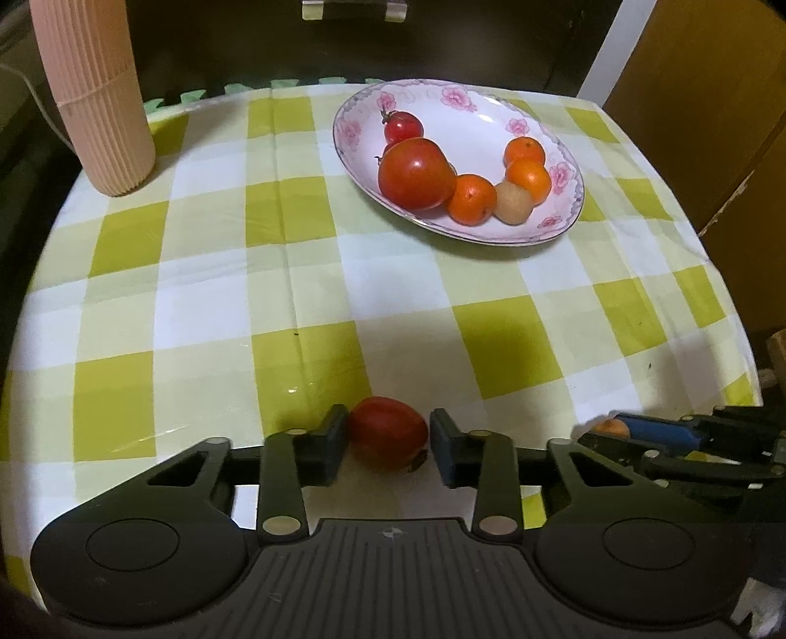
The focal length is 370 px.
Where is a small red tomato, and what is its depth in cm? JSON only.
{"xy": [387, 437], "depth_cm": 14.0}
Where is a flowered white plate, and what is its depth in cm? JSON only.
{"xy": [491, 113], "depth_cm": 26.9}
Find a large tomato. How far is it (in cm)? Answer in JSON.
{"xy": [416, 173], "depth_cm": 18.4}
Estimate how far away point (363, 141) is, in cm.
23.4
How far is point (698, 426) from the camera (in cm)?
13.6
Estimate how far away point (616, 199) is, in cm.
28.1
